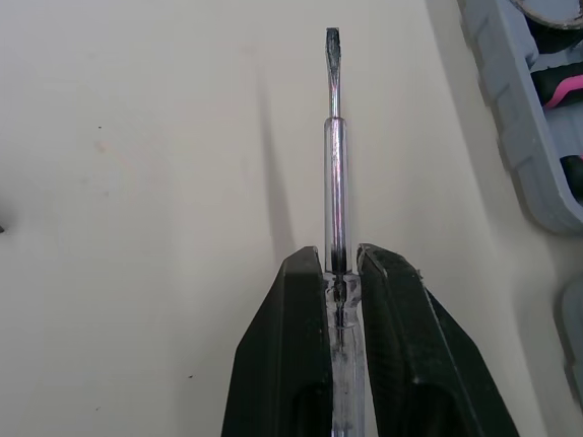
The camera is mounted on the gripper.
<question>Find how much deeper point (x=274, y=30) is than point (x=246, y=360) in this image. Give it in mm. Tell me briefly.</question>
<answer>By about 74mm.</answer>
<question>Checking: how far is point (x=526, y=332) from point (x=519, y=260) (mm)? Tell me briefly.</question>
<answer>Roughly 22mm in a straight line.</answer>
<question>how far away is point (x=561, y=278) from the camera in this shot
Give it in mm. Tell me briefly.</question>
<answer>Close to 125mm.</answer>
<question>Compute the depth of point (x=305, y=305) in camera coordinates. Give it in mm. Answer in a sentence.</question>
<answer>It's about 70mm away.</answer>
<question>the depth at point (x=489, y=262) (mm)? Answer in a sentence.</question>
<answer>I'd say 124mm.</answer>
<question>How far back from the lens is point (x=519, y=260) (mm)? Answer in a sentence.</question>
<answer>The depth is 125mm.</answer>
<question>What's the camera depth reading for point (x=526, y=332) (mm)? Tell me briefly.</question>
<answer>119mm or so.</answer>
